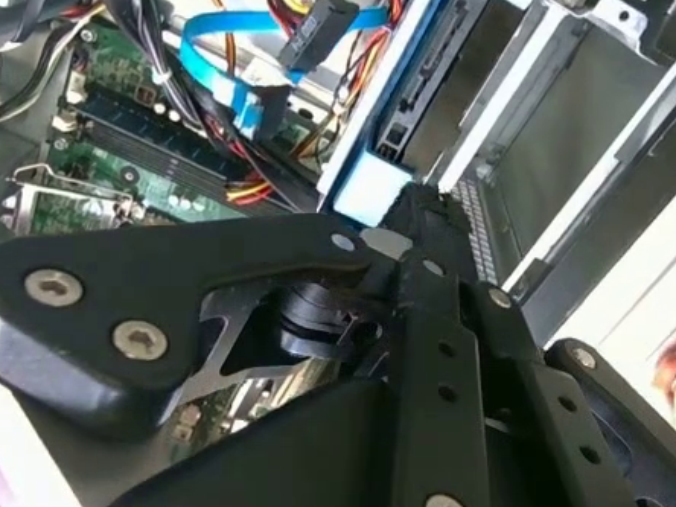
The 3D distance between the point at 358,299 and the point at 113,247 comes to 43 mm.
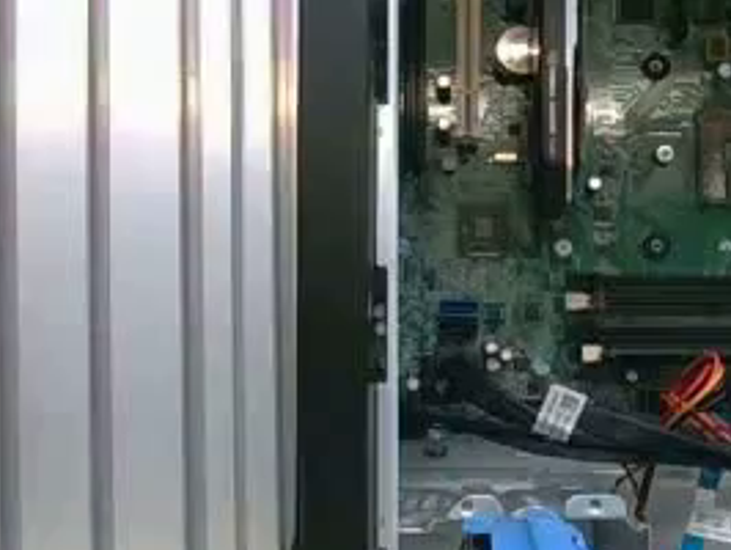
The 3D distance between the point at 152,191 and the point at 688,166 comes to 228 mm.
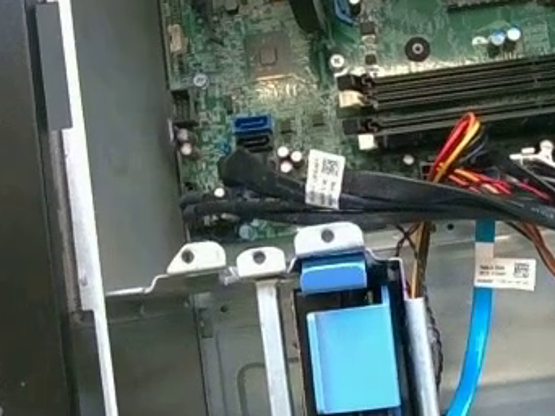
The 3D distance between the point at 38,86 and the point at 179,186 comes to 153 mm.
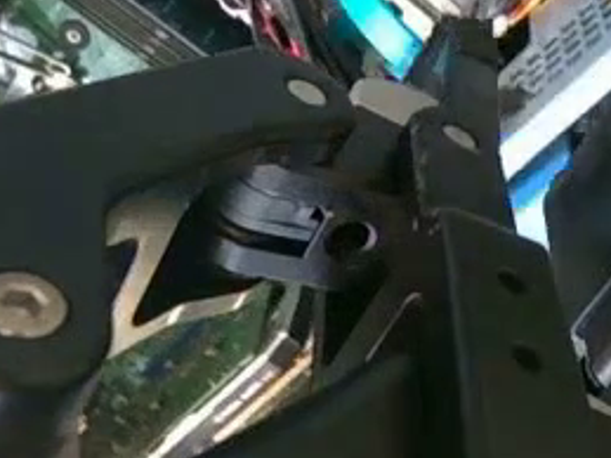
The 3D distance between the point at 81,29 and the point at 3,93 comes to 45 mm.
